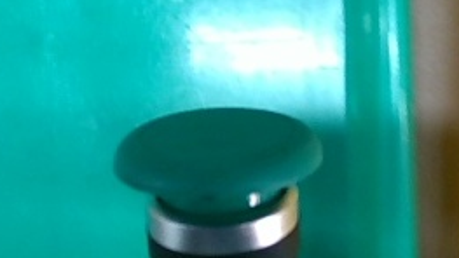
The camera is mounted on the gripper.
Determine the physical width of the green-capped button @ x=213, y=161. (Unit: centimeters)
3.7 cm
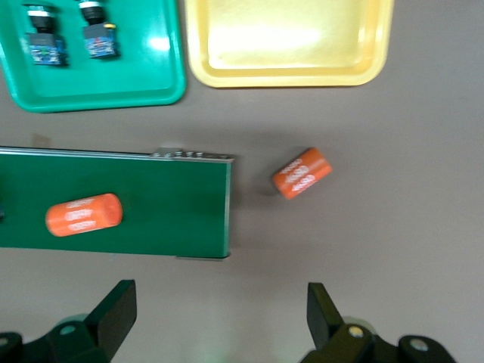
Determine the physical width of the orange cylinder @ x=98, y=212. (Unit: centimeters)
4.4 cm
